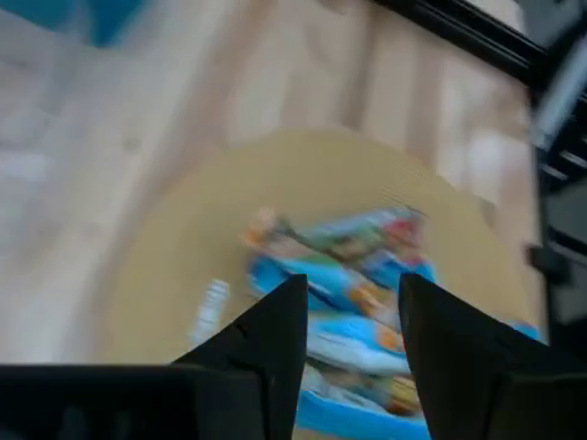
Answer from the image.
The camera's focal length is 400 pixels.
### pixel (181, 247) or pixel (169, 94) nearer to camera
Pixel (181, 247)

### Which is further into the scene, pixel (50, 286) or pixel (42, 32)?
Pixel (42, 32)

### Checking: how far is pixel (140, 105) from my camera right now?
334 millimeters

